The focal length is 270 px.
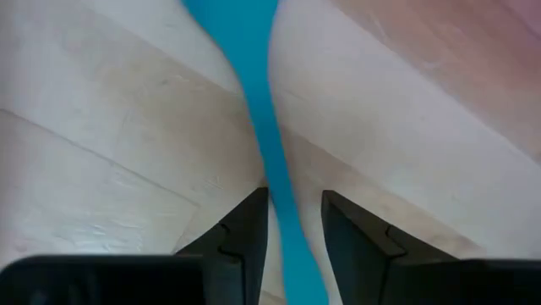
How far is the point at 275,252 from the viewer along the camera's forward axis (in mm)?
120

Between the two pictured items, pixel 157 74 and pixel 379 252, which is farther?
pixel 157 74

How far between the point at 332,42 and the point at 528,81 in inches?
3.26

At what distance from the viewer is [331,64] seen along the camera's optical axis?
0.100m

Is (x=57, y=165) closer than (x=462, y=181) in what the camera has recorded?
Yes

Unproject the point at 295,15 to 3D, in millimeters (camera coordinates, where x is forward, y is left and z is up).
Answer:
(94, -8, 47)

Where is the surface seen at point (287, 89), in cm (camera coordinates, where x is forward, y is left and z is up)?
(10.1, -0.6, 2.4)

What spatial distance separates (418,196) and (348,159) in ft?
0.123

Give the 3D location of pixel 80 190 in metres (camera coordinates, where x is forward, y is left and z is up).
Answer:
(0.103, 0.072, -0.014)

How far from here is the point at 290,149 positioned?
0.107 meters

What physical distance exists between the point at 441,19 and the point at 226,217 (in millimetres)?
102

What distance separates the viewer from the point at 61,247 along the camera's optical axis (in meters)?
0.109

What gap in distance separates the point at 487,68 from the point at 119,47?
5.32 inches

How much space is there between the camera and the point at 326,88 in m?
0.102

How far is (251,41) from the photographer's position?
95 millimetres

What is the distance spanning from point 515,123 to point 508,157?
1.5 centimetres

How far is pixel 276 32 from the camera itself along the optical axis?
95mm

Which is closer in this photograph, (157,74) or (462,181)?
(157,74)

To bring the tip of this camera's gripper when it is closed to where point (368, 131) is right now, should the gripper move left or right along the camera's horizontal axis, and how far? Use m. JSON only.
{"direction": "right", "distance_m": 0.028}

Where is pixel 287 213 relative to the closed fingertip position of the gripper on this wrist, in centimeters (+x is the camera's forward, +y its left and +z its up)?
(0.6, 0.4, -0.6)

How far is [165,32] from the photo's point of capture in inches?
3.58

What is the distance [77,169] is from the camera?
0.101m

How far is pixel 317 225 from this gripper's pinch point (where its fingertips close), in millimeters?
18

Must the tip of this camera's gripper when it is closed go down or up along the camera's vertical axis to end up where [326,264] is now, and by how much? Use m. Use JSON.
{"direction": "down", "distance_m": 0.032}

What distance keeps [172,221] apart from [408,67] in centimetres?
10.9

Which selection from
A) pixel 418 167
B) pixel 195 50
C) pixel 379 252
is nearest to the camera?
pixel 379 252

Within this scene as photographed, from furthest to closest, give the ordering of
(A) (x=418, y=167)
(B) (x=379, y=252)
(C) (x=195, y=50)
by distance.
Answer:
(A) (x=418, y=167) > (C) (x=195, y=50) > (B) (x=379, y=252)
